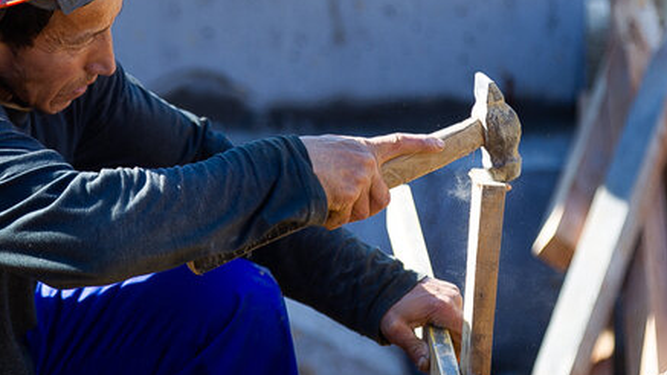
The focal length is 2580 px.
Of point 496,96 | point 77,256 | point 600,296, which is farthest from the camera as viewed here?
point 600,296

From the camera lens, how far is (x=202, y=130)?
6003 mm

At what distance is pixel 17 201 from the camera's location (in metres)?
4.08

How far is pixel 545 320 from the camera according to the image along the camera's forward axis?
9.87 meters

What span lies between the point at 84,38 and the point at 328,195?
0.69m

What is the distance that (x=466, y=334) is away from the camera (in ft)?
16.1

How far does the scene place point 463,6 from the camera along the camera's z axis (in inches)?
419

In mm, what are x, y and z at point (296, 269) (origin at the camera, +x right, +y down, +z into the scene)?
(-80, 178, 5634)

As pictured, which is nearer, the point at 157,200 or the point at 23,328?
the point at 157,200

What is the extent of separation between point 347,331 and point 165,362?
12.7ft

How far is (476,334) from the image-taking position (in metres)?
4.83

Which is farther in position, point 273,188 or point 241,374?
point 241,374

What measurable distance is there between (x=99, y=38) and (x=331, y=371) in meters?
4.34

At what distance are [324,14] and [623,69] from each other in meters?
1.43

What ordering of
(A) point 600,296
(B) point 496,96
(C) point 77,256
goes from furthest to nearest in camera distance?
(A) point 600,296 → (B) point 496,96 → (C) point 77,256

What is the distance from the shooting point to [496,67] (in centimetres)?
1074

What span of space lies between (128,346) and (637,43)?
4348 mm

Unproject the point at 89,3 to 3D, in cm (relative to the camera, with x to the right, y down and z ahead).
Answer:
(-45, -34, 472)

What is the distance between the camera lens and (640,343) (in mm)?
8416

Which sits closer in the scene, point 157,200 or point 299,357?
point 157,200

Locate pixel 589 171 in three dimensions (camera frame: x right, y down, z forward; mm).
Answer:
(928, -58, 9417)

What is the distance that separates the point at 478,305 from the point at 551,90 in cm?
608

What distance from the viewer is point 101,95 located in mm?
5687
